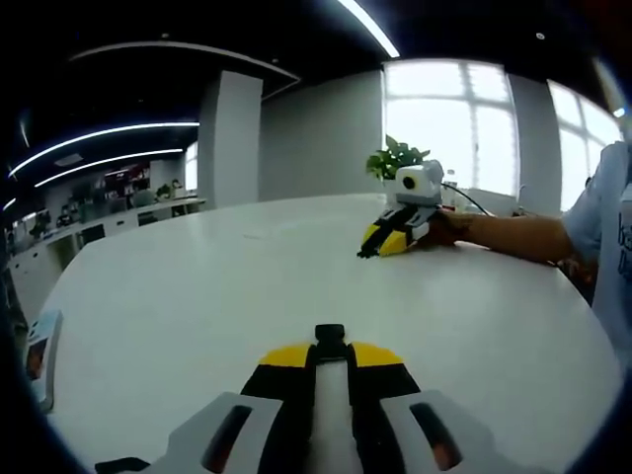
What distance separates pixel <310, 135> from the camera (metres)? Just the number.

2.551

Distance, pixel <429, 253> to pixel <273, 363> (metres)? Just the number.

0.288

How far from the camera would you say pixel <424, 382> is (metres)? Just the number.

0.087

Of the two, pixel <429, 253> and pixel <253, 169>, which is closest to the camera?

pixel <429, 253>

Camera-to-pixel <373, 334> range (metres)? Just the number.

0.132

